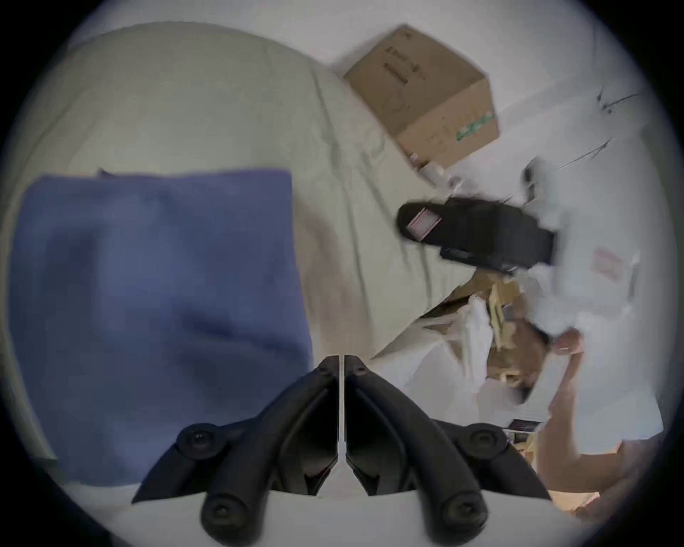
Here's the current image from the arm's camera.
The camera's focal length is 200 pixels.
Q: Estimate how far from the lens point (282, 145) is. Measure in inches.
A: approx. 9.0 inches
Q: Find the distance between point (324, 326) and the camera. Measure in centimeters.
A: approx. 19.4 centimeters
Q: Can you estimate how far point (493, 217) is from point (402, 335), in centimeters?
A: approx. 24.6 centimeters
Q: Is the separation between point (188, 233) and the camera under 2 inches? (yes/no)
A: no
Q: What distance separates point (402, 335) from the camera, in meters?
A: approx. 0.311 meters
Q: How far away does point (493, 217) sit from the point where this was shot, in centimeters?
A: approx. 10.7 centimeters
